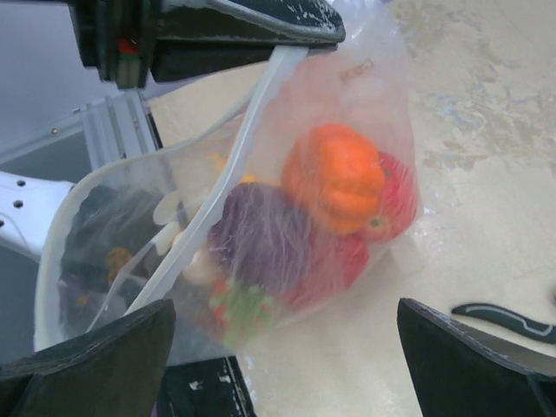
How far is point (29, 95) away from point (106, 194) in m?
0.32

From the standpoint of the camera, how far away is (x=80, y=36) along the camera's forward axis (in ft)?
0.45

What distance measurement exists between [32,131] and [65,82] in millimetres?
98

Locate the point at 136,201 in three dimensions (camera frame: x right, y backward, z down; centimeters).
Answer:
(-12.1, -32.7, -0.6)

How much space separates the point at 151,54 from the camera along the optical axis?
0.14 meters

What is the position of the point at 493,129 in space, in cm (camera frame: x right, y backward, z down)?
(26.5, -45.4, -9.8)

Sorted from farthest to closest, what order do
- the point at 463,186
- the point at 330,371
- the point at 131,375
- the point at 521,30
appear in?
1. the point at 521,30
2. the point at 463,186
3. the point at 330,371
4. the point at 131,375

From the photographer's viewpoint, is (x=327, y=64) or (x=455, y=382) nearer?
(x=455, y=382)

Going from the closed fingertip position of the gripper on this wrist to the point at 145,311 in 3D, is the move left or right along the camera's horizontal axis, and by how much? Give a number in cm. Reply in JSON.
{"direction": "left", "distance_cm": 4.5}

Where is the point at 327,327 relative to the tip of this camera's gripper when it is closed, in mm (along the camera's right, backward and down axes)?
(48, -236, 83)

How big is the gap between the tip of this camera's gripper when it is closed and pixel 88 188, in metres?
0.23

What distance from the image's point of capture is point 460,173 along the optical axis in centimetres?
43.5

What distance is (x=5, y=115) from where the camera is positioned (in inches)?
21.02

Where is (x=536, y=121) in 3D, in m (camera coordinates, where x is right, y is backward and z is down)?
(0.317, -0.450, -0.107)

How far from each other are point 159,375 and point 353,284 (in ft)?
0.98

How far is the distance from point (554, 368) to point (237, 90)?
0.53 metres

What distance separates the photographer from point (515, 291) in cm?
36.7

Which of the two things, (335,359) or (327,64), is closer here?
(327,64)

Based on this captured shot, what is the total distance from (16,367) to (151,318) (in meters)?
0.04

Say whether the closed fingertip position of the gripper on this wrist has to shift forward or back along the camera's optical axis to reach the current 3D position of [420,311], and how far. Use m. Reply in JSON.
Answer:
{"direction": "back", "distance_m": 0.026}

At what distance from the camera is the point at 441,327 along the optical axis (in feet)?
0.33

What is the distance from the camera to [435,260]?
394mm

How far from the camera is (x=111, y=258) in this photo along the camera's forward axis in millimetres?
303

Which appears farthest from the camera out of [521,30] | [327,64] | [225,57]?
[521,30]

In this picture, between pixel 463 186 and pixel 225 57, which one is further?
pixel 463 186

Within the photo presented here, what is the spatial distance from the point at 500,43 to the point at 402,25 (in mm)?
138

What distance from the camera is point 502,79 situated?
485 millimetres
